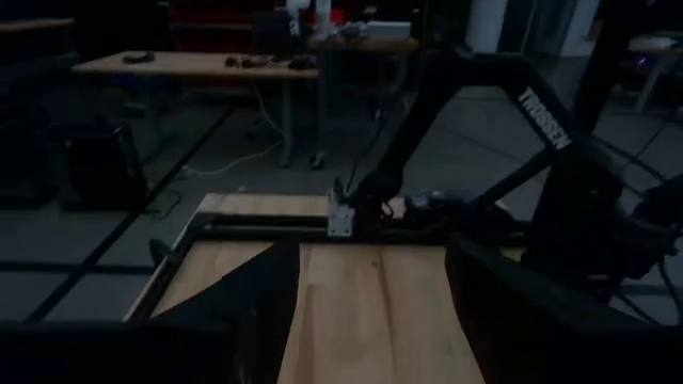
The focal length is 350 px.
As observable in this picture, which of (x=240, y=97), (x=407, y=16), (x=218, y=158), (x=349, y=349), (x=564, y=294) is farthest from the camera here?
(x=240, y=97)

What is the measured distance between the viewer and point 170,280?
62.4 cm

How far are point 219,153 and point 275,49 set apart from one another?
1.043m

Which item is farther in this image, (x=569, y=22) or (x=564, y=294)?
(x=569, y=22)

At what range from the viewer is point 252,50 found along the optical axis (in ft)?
9.869

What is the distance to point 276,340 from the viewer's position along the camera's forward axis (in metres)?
0.083

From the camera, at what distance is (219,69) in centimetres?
258.5

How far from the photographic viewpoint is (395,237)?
2.395 feet

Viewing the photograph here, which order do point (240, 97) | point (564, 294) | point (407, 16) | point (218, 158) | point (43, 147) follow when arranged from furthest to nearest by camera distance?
point (240, 97) → point (218, 158) → point (407, 16) → point (43, 147) → point (564, 294)

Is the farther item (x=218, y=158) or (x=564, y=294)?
(x=218, y=158)

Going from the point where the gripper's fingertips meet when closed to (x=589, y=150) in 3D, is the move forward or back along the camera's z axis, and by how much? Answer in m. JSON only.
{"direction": "forward", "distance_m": 0.326}

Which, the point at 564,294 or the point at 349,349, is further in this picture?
the point at 349,349

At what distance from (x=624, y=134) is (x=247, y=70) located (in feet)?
13.147

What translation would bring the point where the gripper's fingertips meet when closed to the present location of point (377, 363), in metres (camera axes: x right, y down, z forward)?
(0.038, 0.225, 0.390)

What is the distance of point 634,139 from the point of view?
3.640 metres

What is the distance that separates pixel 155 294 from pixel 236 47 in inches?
129.61

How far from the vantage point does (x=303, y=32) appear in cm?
246.9

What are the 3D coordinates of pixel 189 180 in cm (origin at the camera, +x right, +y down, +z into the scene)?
(-120.6, -11.2, 268.6)

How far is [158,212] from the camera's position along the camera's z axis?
7.582 ft

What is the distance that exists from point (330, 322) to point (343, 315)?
2.6cm

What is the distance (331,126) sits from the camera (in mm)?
2907

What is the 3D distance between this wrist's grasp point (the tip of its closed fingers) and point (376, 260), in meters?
0.593

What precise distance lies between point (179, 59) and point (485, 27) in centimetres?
406.0

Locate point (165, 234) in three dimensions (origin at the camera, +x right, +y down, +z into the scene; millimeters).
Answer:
(-1101, 241, 2124)

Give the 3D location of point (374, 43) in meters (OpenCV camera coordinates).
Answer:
(0.209, -1.058, 2.396)

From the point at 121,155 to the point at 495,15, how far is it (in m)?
4.876

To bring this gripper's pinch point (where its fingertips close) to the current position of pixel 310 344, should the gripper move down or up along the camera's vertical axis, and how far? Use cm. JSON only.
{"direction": "down", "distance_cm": 20.7}
